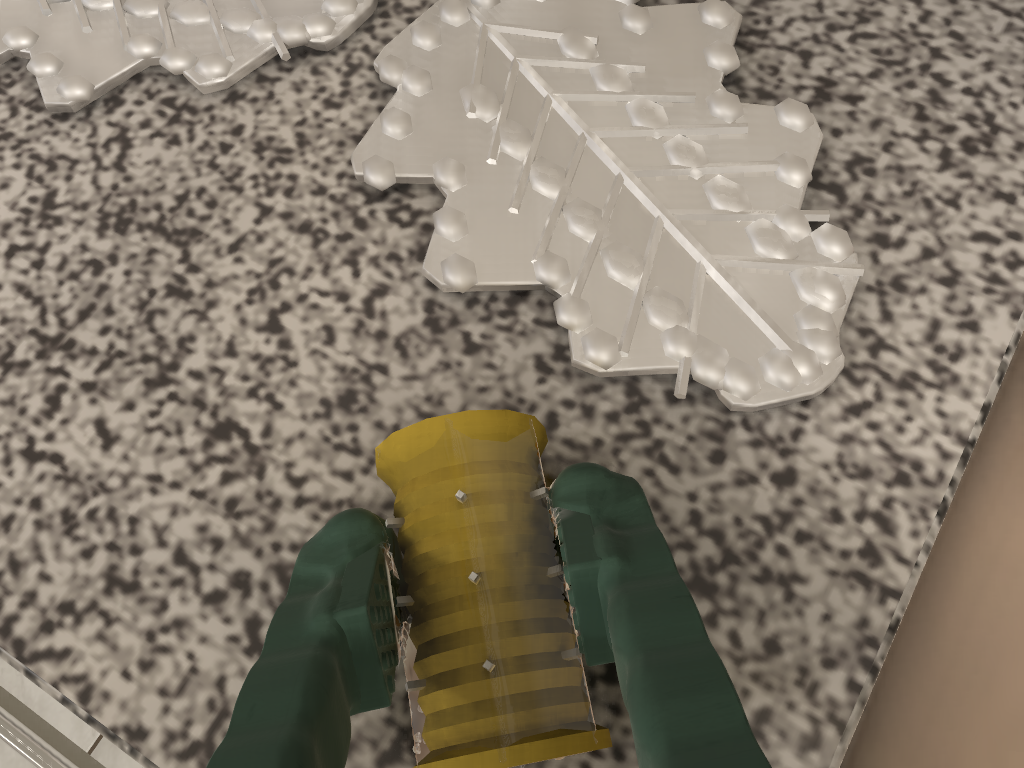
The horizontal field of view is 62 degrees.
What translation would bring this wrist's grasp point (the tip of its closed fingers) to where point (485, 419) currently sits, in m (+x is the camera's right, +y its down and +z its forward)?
(0.002, -0.026, -0.009)

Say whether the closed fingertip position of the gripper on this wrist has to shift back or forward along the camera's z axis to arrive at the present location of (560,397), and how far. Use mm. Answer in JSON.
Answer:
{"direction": "forward", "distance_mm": 29}

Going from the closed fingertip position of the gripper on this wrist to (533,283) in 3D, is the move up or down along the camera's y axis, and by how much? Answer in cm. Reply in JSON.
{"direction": "up", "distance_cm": 5.8}

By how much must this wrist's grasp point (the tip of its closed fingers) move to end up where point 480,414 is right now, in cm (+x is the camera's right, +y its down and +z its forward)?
(0.1, -2.7, -0.8)

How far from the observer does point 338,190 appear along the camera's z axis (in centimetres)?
22.8

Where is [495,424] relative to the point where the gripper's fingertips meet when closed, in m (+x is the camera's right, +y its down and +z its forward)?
(0.004, -0.025, -0.008)

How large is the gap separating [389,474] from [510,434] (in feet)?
0.085

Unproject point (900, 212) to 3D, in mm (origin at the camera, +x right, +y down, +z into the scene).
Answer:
(96, -42, 210)

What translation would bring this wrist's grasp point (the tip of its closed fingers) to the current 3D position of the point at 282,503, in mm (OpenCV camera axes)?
(-46, -6, 24)

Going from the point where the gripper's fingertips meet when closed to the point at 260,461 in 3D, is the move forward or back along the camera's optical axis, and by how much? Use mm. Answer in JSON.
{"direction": "forward", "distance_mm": 29}

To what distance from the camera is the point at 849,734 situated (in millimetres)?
167

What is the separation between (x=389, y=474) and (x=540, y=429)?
0.031m

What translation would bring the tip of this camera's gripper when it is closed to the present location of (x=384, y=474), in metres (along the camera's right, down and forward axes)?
(-0.019, -0.015, 0.001)

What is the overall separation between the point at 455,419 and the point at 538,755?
6.0 centimetres

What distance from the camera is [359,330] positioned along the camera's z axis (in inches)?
8.28

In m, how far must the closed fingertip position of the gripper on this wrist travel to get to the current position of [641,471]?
0.043

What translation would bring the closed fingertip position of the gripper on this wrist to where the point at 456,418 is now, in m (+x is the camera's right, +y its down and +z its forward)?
(-0.004, -0.027, -0.009)

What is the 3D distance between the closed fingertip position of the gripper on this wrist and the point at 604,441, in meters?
0.041

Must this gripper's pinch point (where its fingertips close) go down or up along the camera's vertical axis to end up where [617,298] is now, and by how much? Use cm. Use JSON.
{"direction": "up", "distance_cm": 5.4}

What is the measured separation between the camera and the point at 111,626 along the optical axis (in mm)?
186
